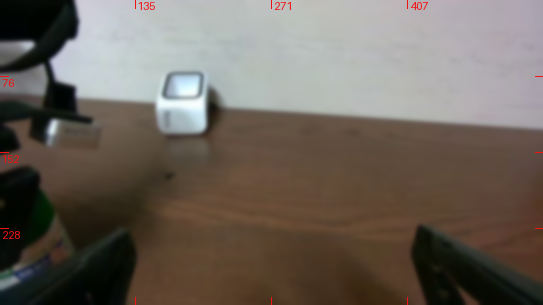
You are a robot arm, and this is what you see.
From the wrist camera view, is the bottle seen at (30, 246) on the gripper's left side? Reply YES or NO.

YES

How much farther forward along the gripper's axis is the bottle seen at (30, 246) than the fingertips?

9.0 centimetres

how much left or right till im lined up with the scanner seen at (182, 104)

15.3 centimetres to the left

